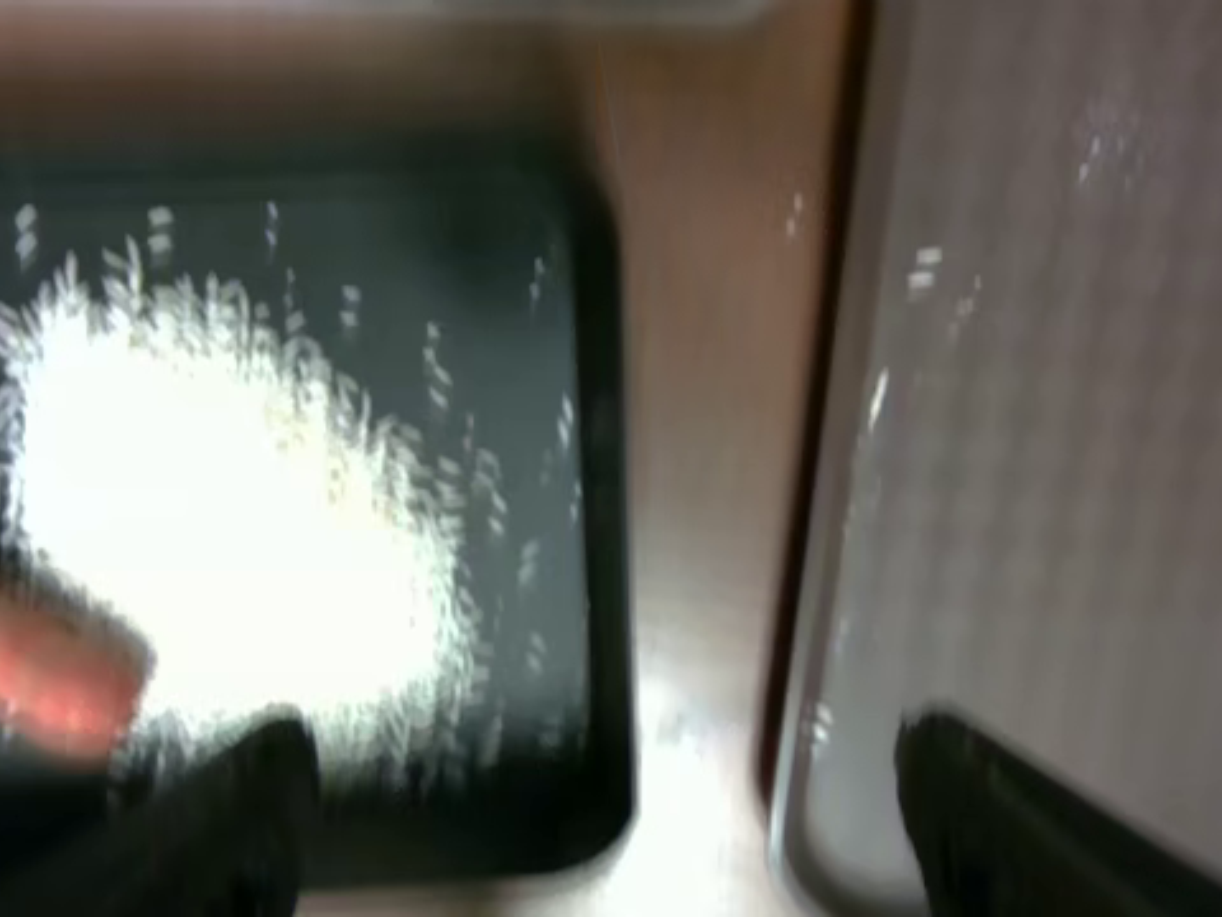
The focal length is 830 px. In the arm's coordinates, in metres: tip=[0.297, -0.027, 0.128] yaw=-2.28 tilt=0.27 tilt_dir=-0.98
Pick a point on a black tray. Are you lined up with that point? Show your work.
Black tray: at (423, 217)
Spot straight below the gripper: (561, 488)
Gap right in the image: about -0.036 m
Gap up in the image: about 0.071 m
Image right, in the arm's axes = (cos(yaw), sin(yaw)) = (cos(-2.28), sin(-2.28)) = (-0.651, -0.759)
Image up, in the arm's axes = (-sin(yaw), cos(yaw)) = (0.759, -0.651)
Move = gap right * image right + gap up * image up = -0.036 * (-0.651, -0.759) + 0.071 * (0.759, -0.651) = (0.077, -0.019) m
Target = tip + move = (0.297, -0.027) + (0.077, -0.019) = (0.374, -0.046) m
Length of the move = sqrt(0.077^2 + (-0.019)^2) = 0.079 m
Lined up (within 0.02 m)? 0.079 >= 0.02, so no
